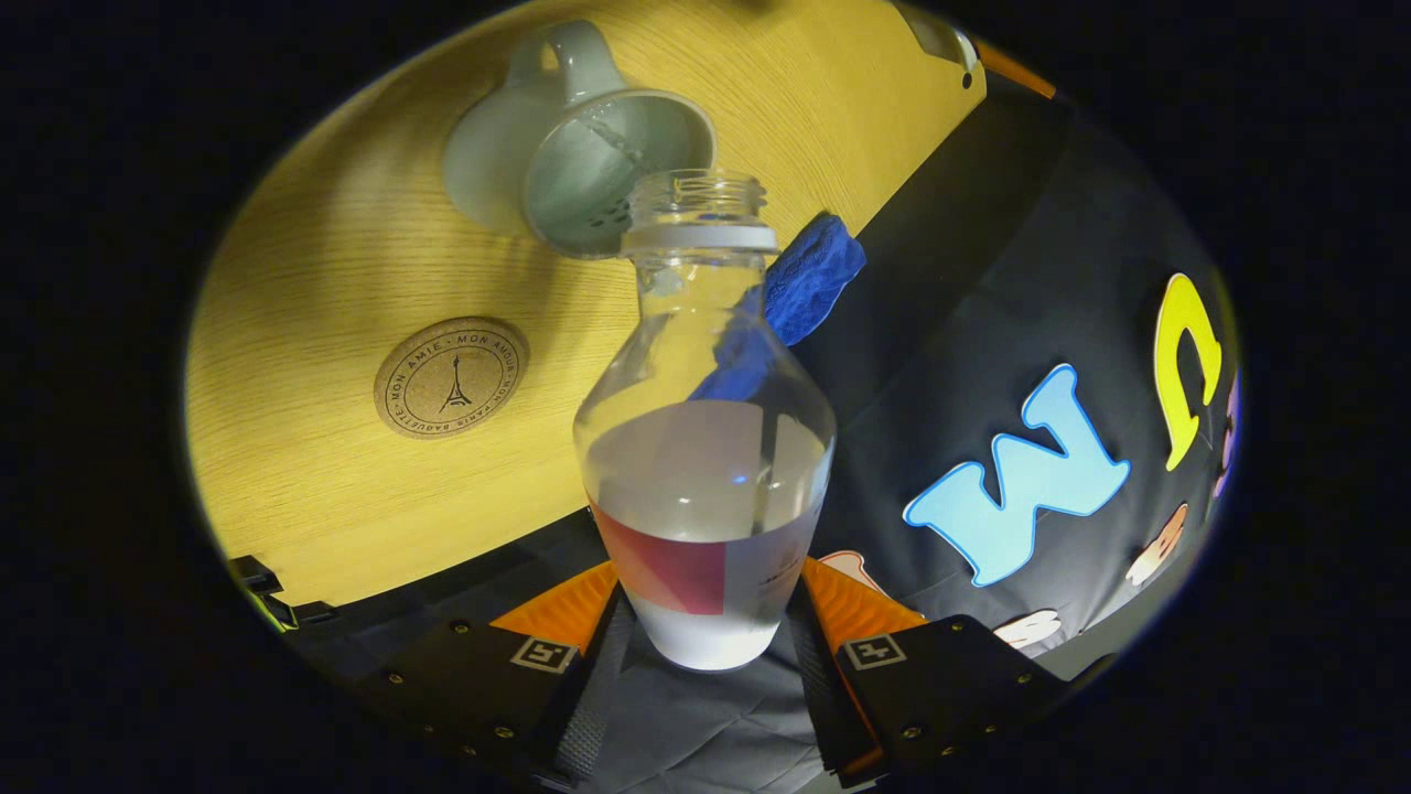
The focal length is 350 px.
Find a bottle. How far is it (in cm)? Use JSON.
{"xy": [702, 422], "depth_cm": 6.7}
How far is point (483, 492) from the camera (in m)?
0.324
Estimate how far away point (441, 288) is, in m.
0.135
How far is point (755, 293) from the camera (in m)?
0.074
